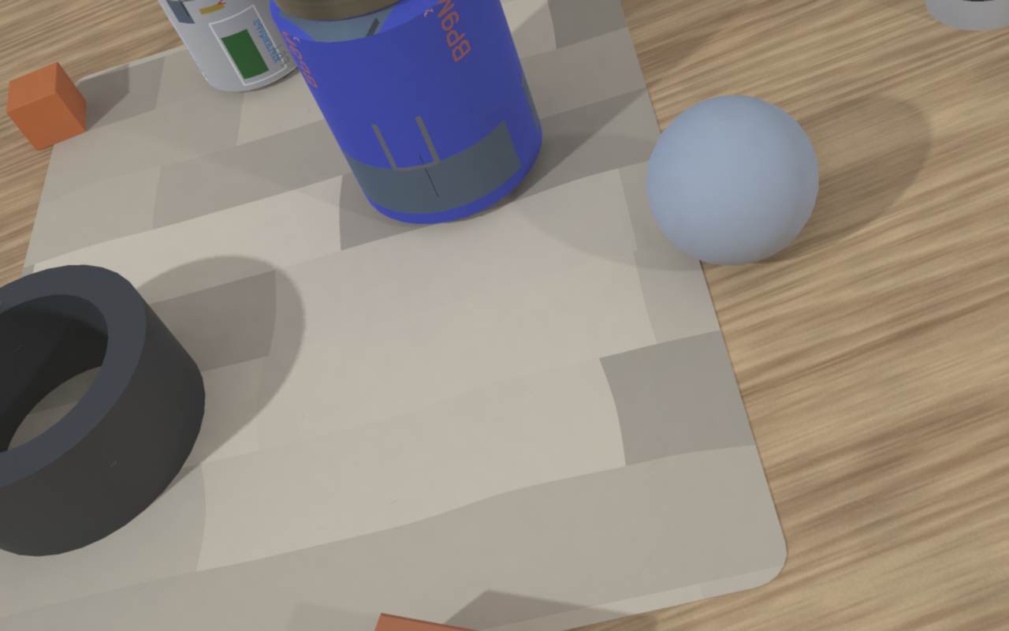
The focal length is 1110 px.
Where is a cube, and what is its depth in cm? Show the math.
Location: (46, 106)
Edge pixels: (32, 71), (60, 141)
Apparent size = sqrt((60 - 32)^2 + (141 - 71)^2) = 75 px
Actual size ≈ 3.9 cm
Distance from the camera = focal length * actual size / apparent size = 1110 * 3.9 / 75 = 57.7 cm
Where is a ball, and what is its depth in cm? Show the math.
Location: (732, 180)
Edge pixels: (671, 241), (793, 119)
Apparent size = sqrt((793 - 671)^2 + (241 - 119)^2) = 173 px
Actual size ≈ 6.0 cm
Distance from the camera = focal length * actual size / apparent size = 1110 * 6.0 / 173 = 38.5 cm
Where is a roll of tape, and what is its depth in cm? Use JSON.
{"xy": [107, 426], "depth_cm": 40.2}
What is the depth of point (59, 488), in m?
0.402
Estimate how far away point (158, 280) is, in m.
0.513
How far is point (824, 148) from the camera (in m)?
0.452
